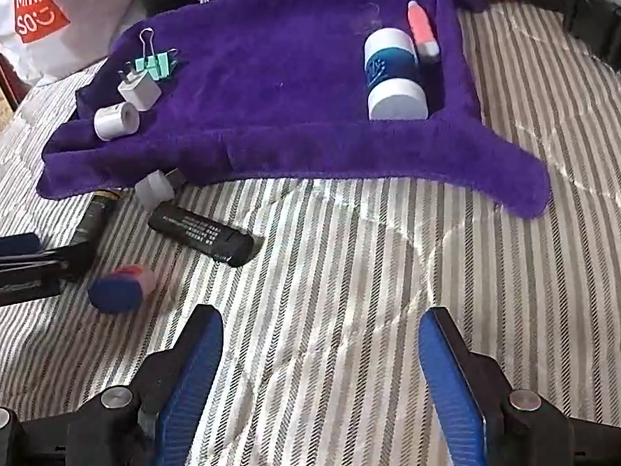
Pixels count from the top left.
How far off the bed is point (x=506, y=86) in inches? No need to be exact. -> roughly 0 inches
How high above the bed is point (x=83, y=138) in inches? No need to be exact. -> roughly 1 inch
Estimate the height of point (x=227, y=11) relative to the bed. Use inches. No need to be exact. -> roughly 1 inch
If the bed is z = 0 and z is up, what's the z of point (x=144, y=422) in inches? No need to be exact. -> roughly 5 inches
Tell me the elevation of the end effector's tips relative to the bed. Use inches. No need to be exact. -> roughly 3 inches
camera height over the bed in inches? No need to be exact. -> roughly 8 inches
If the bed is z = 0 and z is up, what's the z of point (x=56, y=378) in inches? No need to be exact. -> roughly 0 inches
